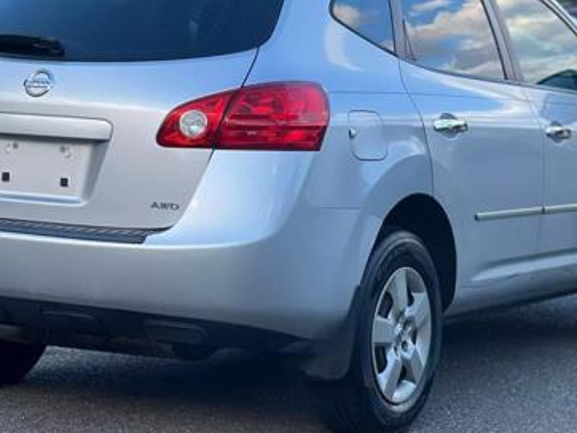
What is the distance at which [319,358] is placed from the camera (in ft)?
19.8

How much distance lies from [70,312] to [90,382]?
1.34 metres

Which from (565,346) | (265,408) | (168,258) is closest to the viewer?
(168,258)

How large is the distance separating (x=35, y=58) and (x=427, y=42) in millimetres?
1494

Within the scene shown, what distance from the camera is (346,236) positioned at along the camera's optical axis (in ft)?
19.7

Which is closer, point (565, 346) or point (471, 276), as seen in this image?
point (471, 276)

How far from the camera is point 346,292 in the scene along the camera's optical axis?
601 cm

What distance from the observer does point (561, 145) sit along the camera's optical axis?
7.60 metres

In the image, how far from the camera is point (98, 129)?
5.92m

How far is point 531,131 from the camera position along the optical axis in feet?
24.1

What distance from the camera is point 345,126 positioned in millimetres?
6025

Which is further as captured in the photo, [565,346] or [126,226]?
[565,346]

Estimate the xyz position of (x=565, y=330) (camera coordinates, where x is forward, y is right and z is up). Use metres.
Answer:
(8.94, 1.29, -0.53)

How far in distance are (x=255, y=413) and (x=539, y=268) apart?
4.61ft

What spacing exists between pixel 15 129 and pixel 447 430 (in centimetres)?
185

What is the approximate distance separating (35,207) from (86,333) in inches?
17.1

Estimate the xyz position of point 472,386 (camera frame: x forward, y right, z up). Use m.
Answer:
(7.47, 0.72, -0.66)

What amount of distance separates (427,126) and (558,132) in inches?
46.3

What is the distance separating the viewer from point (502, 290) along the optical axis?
7250 millimetres

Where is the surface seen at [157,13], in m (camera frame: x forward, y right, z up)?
(6.12, -0.42, 0.66)

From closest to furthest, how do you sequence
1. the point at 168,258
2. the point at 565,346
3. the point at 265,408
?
the point at 168,258 < the point at 265,408 < the point at 565,346

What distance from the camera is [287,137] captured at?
584 cm
